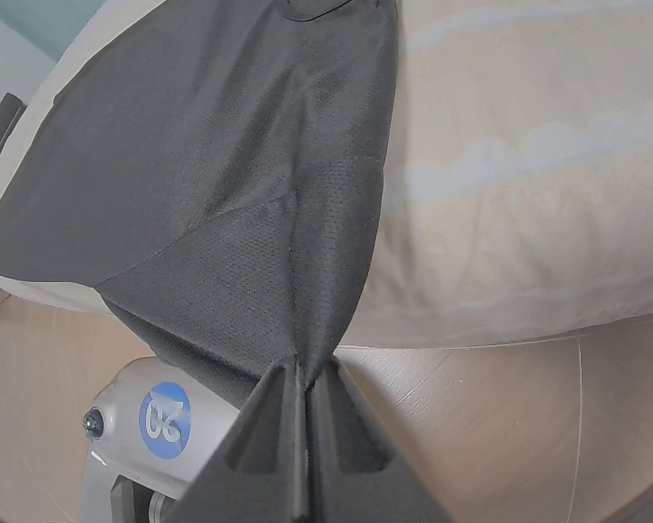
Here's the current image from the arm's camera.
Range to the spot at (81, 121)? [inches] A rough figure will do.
10 in.
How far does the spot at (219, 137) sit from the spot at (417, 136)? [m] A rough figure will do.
Around 0.11 m, point to point.
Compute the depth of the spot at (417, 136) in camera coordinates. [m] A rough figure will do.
Looks like 0.11 m.
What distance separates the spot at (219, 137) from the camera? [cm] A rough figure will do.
Approximately 16 cm.
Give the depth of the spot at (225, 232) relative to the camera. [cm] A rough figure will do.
The depth is 14 cm.
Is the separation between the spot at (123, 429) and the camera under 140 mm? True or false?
False
